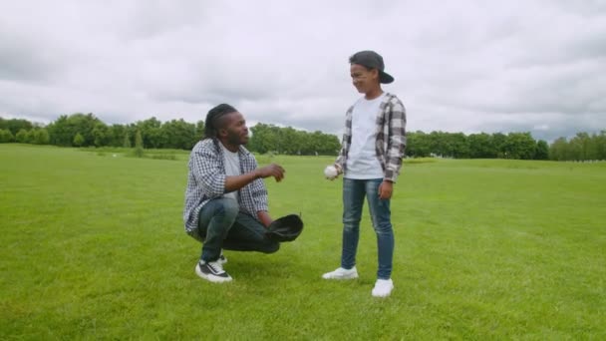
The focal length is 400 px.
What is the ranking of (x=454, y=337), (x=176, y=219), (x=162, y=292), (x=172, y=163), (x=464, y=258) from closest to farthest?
(x=454, y=337) → (x=162, y=292) → (x=464, y=258) → (x=176, y=219) → (x=172, y=163)

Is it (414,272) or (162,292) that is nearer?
(162,292)

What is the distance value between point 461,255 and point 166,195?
31.7 ft

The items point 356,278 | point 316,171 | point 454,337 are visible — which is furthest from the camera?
point 316,171

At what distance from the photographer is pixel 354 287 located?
4.60 m

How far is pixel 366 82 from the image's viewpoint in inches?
177

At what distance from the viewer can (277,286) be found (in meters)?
4.45

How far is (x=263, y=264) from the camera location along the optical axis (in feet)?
17.7

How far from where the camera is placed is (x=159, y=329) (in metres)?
3.35

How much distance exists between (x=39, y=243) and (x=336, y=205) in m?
8.21

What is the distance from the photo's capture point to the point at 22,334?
3.17 meters

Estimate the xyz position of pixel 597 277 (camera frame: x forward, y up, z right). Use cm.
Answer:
(539, -146, 401)

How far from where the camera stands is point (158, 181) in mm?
17922

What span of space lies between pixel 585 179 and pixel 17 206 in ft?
104

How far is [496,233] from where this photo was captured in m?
8.44

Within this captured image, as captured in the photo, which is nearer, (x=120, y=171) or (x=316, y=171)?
(x=120, y=171)

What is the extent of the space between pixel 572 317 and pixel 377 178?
2.35m

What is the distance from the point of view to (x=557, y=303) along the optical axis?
14.1ft

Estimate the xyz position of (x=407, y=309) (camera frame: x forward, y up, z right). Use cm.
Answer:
(394, -138, 104)

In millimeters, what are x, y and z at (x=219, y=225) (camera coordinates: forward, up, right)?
(4441, -620, -933)

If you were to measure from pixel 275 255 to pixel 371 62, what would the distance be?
123 inches

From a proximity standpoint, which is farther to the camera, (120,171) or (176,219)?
(120,171)

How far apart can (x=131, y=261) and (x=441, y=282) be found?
4002mm
